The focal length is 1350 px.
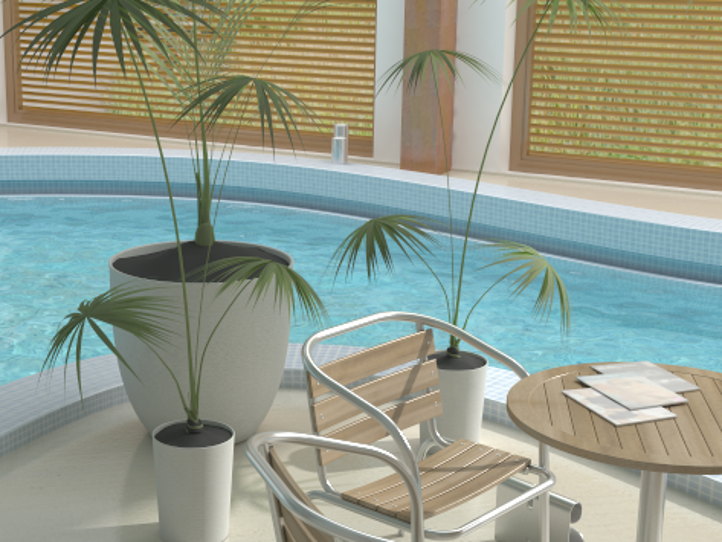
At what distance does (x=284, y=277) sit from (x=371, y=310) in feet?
11.1

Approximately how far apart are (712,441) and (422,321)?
44.0 inches

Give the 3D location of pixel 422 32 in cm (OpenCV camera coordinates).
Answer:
(45, -176, 1006)

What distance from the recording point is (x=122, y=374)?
188 inches

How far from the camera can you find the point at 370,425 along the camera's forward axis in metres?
3.74

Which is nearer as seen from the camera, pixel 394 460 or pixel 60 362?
pixel 394 460

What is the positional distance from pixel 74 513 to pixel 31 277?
161 inches

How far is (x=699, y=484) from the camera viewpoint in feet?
14.8

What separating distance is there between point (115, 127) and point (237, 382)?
7886 millimetres

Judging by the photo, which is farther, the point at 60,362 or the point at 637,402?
the point at 60,362

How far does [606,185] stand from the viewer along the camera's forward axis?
32.7 feet

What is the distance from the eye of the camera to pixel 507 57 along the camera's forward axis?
1020cm

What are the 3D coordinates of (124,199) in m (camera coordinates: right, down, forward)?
(-1.85, -0.56, 10.50)

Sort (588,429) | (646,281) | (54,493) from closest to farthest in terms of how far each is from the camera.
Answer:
(588,429) → (54,493) → (646,281)

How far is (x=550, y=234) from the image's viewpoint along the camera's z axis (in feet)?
29.1

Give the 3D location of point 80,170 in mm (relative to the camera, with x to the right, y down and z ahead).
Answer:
(-2207, -792, 10515)

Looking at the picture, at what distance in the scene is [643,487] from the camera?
3234 millimetres

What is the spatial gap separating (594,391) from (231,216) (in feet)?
22.5

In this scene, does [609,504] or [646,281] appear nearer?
[609,504]

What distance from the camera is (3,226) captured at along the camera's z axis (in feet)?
31.0

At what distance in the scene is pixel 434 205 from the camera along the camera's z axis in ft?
31.1

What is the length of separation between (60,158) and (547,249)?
12.9 ft

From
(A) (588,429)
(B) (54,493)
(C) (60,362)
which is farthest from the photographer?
(C) (60,362)
